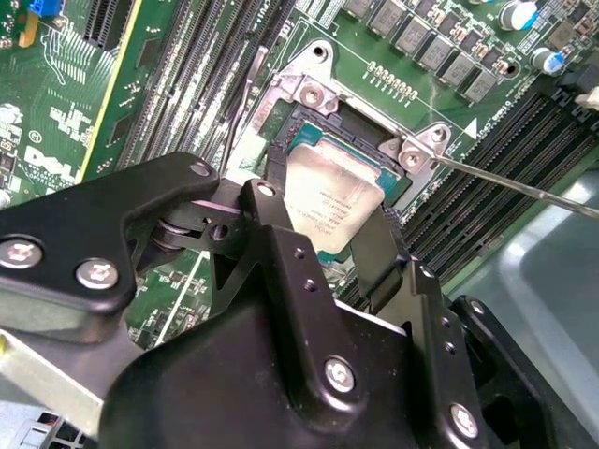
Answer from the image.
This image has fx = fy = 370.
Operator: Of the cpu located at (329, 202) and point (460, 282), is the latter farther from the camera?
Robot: yes
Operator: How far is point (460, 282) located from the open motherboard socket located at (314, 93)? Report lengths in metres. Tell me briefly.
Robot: The distance is about 0.118 metres.
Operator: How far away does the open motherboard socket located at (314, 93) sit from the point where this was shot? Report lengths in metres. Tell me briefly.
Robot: 0.133 metres from the camera.
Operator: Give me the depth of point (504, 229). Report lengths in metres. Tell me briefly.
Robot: Roughly 0.165 metres from the viewpoint.
